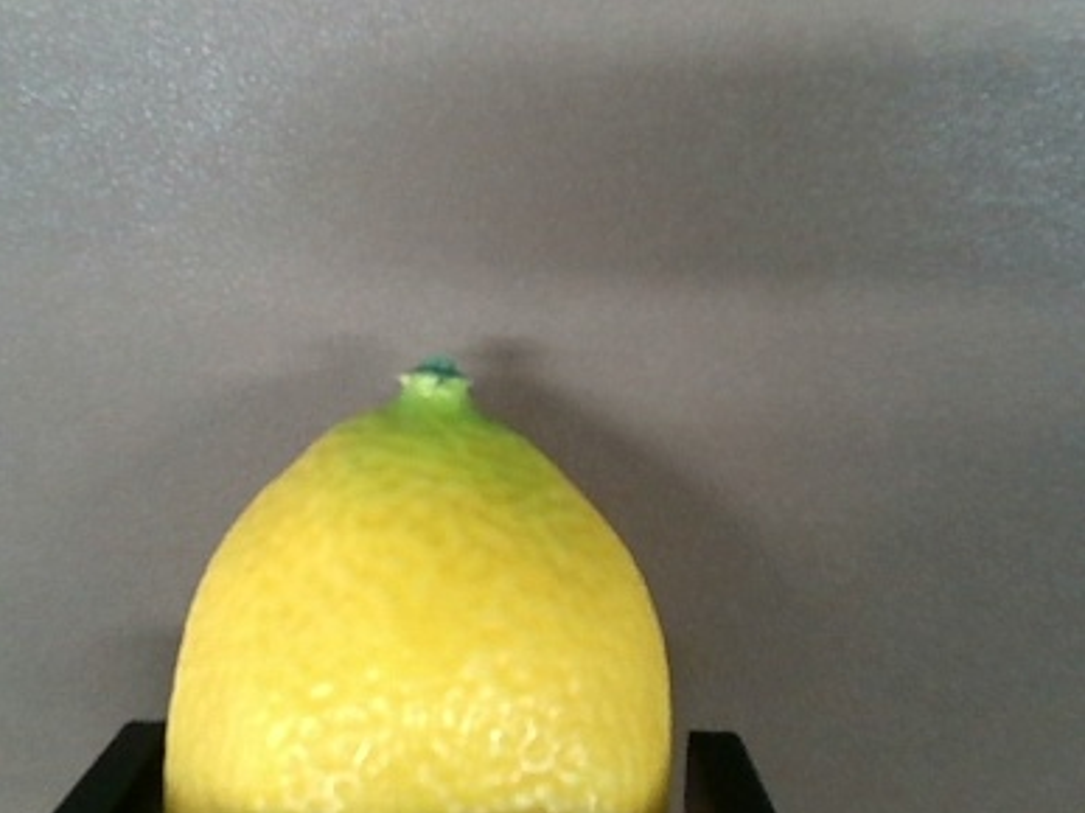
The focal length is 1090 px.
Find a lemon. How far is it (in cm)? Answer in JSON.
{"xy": [419, 721], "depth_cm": 11.1}
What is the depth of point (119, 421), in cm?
16.0
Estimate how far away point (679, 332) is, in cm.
15.4
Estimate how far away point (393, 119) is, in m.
0.15
